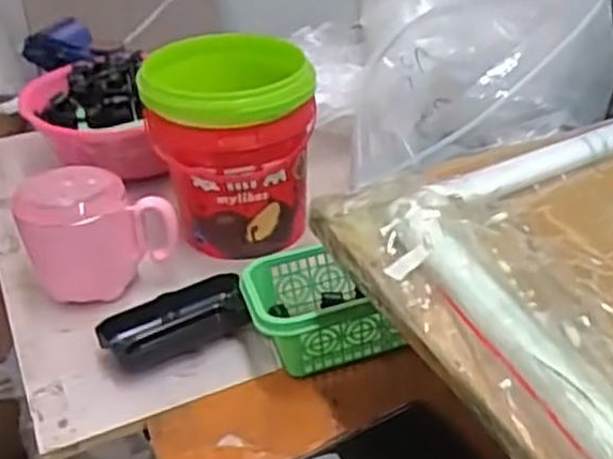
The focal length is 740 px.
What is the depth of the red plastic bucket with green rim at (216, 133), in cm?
63.3
